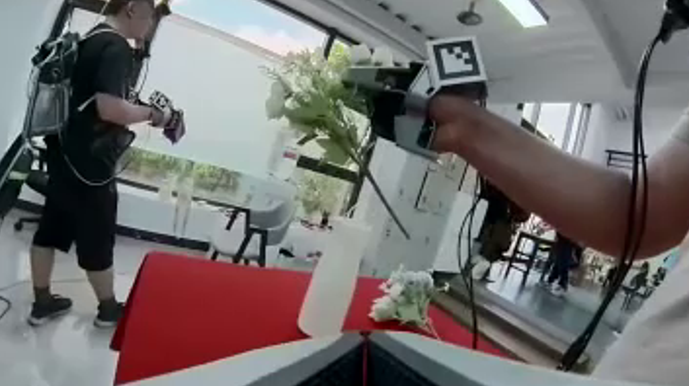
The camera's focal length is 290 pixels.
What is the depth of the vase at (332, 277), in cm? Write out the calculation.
Actual size ≈ 9.0 cm
Endpoints: (312, 270), (357, 286)
Apparent size = √((357 - 312)² + (286 - 270)²) = 48 px
Distance = focal length · actual size / apparent size = 290 · 9.0 / 48 = 54.4 cm
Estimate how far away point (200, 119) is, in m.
2.650
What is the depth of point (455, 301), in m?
3.103
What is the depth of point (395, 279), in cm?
75.3
